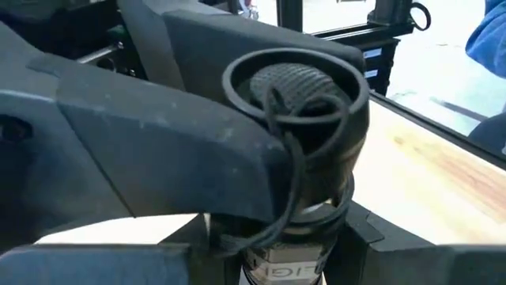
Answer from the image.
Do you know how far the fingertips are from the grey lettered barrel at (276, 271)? The gap between the jaw tips and the grey lettered barrel at (276, 271) is about 4.1cm.
